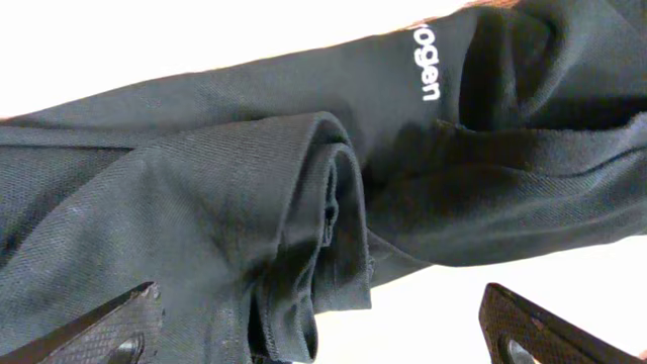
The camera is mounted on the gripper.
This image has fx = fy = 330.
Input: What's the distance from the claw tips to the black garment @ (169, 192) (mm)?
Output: Approximately 85 millimetres
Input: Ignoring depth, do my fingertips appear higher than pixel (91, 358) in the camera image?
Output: Yes
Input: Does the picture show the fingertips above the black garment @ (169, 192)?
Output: No
